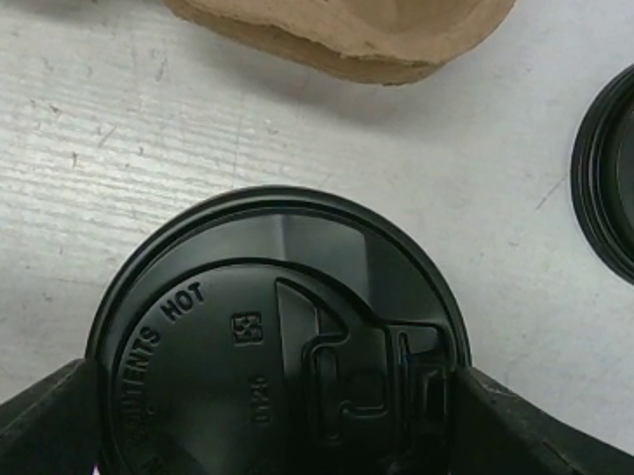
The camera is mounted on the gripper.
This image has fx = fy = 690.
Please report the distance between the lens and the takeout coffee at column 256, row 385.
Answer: 14.1 cm
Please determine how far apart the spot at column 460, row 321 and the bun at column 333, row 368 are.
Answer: I can't find the bun in this picture.
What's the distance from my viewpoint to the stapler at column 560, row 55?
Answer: I'd need a view that shows the stapler, and this one doesn't.
